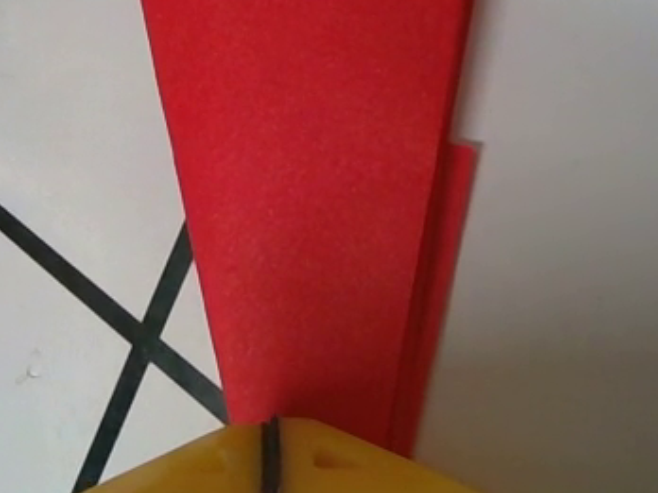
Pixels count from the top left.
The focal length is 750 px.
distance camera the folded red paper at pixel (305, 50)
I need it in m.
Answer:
0.093 metres
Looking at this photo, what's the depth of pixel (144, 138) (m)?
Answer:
0.108 metres
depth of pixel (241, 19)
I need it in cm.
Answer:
9.7 centimetres
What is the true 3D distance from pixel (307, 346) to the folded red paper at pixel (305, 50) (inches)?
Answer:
1.5 inches
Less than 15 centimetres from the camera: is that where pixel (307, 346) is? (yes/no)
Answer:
yes
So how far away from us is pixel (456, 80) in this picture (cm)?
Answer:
8.6 centimetres
